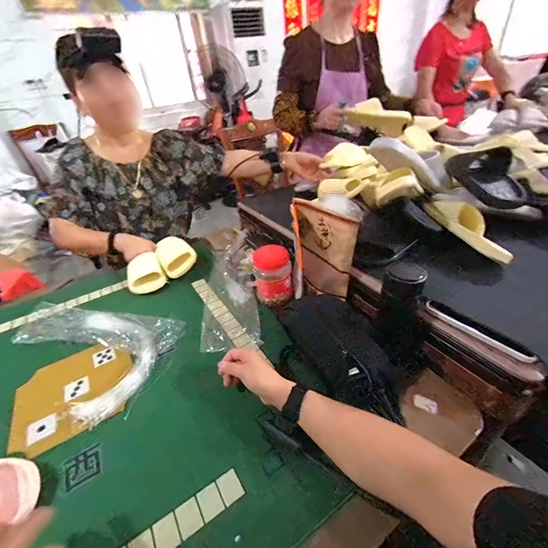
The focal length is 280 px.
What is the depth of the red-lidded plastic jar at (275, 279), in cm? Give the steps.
Opposite edges: (269, 244), (276, 305)
Physical span ≈ 15.5 cm
Span in the image = √((276 − 269)² + (305 − 244)²) = 61 px
Depth = focal length × physical span / span in the image = 280 × 15.5 / 61 = 71.1 cm
